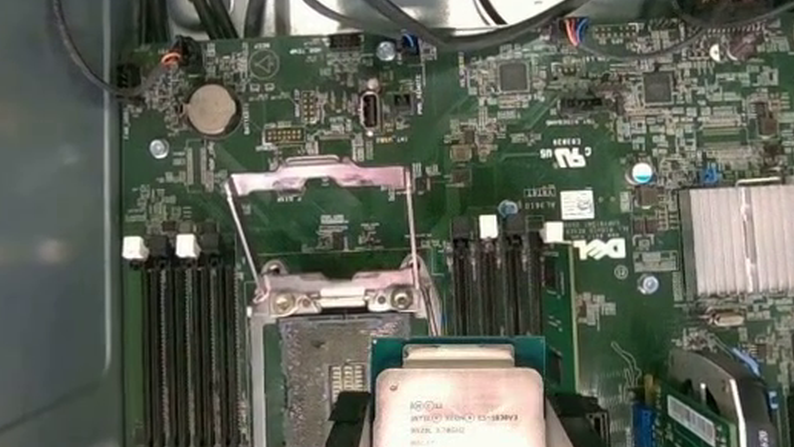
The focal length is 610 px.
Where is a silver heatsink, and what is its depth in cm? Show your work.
Position in the image: (744, 232)
Edge pixels: (741, 186), (749, 294)
Size in pixels = √((749 − 741)² + (294 − 186)²) = 108 px
True size ≈ 4.2 cm
Depth = focal length × true size / size in pixels = 610 × 4.2 / 108 = 23.7 cm
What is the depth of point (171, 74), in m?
0.25
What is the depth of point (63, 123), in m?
0.22
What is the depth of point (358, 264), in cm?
24.4
